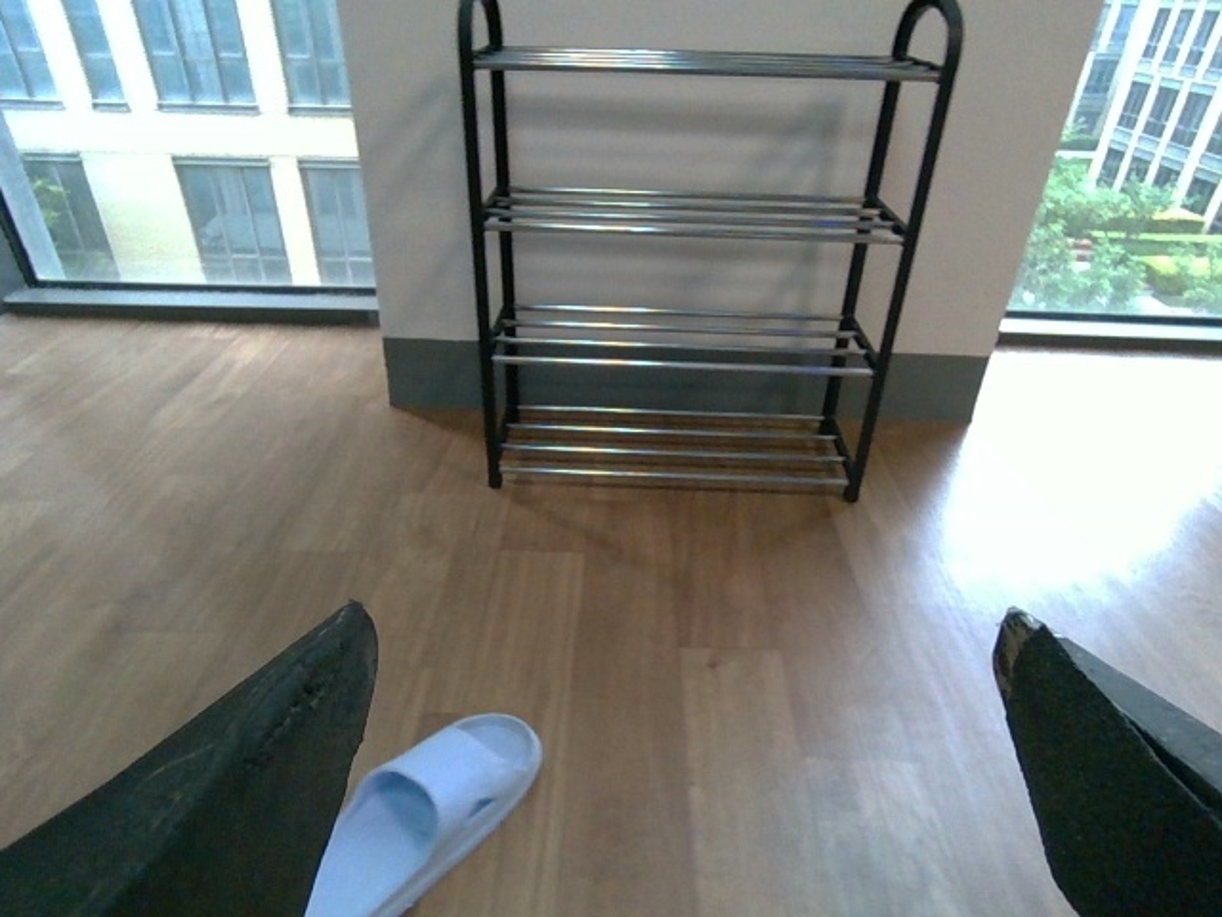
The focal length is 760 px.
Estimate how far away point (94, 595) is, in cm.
82.3
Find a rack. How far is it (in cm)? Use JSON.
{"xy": [621, 444], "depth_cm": 113.9}
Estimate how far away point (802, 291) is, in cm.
118.7
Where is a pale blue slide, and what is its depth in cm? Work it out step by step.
Location: (422, 810)
Opposite edges: (373, 773), (456, 863)
Size in pixels = √((456 - 373)² + (863 - 773)²) = 122 px
Actual size ≈ 9.6 cm
Depth = focal length × actual size / size in pixels = 760 × 9.6 / 122 = 59.8 cm
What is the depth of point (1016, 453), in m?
1.123
